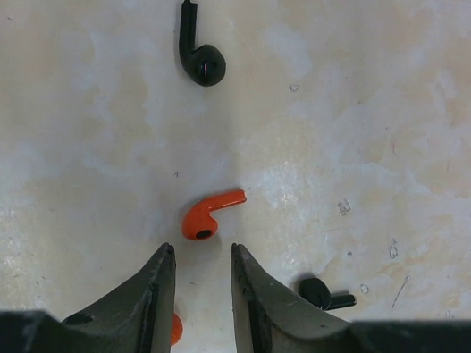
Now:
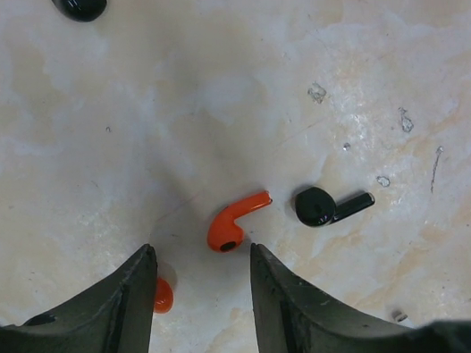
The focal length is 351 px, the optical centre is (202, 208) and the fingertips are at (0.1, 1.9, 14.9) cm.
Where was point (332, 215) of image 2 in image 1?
[328, 306]
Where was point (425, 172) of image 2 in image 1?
[393, 291]
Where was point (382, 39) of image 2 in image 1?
[398, 186]
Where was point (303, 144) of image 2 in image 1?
[321, 242]
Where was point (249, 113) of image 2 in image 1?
[292, 204]
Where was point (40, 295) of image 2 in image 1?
[41, 301]
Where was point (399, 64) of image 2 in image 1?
[402, 208]
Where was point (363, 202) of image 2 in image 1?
[347, 301]
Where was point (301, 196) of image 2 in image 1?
[306, 282]
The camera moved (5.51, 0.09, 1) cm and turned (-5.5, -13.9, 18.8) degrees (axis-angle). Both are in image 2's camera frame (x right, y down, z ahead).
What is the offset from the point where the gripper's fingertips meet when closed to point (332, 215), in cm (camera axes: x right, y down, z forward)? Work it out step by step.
Match in image 1: (328, 306)
Lens distortion: small
Corrected for the turn = (328, 306) rotated by (5.5, 13.9, -18.8) degrees = (455, 216)
Shift in x = 455 − 332 = 123 px
Pixels from centre = 455 − 202 = 253 px
Depth = (focal length × move right − pixels from centre × move ahead) ÷ shift = (351 × 5.51 − 253 × 1) ÷ 123 = (1934.01 − 253) ÷ 123 = 1681.01 ÷ 123 = 13.7 cm
Right of the camera = (x − centre x) × depth ÷ focal length = (332 − 202) × 13.7 ÷ 351 = 5.1 cm
Down from the camera = (y − centre y) × depth ÷ focal length = (215 − 208) × 13.7 ÷ 351 = 0.3 cm
From the fingertips = (right, down, depth) − fingertips = (5.1, 0.3, 13.7) − (0.1, 1.9, 14.9) = (5.0, -1.6, -1.2) cm
Is that point where the fingertips would close? no
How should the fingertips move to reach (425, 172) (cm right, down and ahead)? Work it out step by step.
Match in image 1: (393, 291)
Lens distortion: small
Corrected for the turn = (393, 291) rotated by (5.5, 13.9, -18.8) degrees = (534, 176)
Shift in x = 534 − 425 = 109 px
Pixels from centre = 534 − 202 = 332 px
Depth = (focal length × move right − pixels from centre × move ahead) ÷ shift = (351 × 5.51 − 332 × 1) ÷ 109 = (1934.01 − 332) ÷ 109 = 1602.01 ÷ 109 = 14.7 cm
Right of the camera ≈ 9.5 cm
Down from the camera ≈ -1.6 cm
From the fingertips = (right, down, depth) − fingertips = (9.5, -1.6, 14.7) − (0.1, 1.9, 14.9) = (9.4, -3.5, -0.2) cm
Is that point where the fingertips would close? no
